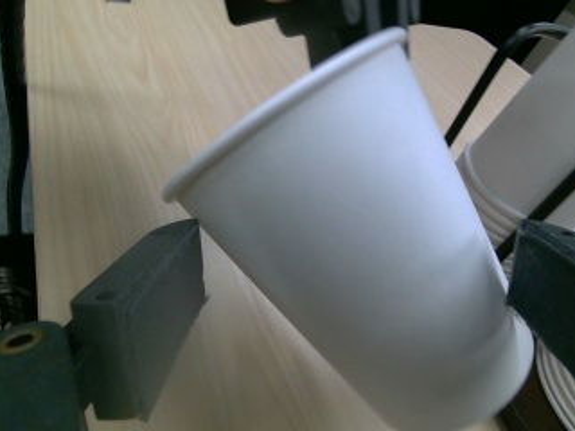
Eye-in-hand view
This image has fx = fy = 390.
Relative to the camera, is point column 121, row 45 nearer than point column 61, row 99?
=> nope
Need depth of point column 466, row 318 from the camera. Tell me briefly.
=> Maybe 3.3 inches.
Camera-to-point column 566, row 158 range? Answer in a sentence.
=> The camera is 6.3 inches from point column 566, row 158.
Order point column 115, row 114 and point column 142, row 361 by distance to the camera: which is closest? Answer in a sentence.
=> Point column 142, row 361 is in front.
